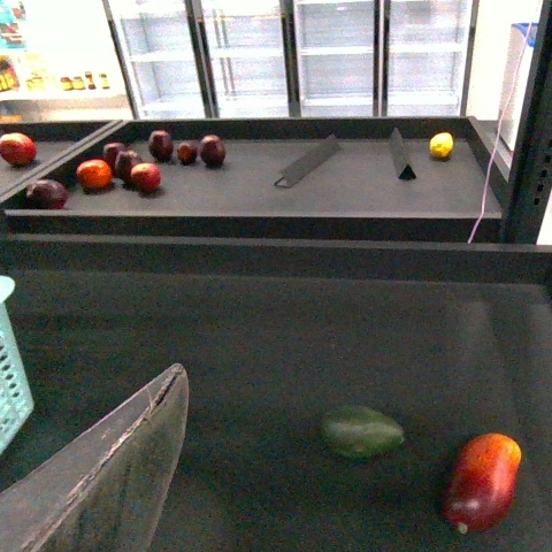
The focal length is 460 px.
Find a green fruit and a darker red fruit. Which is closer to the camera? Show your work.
Green fruit: at (362, 432), depth ≈ 51.6 cm
Darker red fruit: at (482, 480), depth ≈ 45.9 cm
Comparison: 45.9 < 51.6
Answer: darker red fruit
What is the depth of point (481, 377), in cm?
64.2
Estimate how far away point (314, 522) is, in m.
0.47
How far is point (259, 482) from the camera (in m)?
0.51
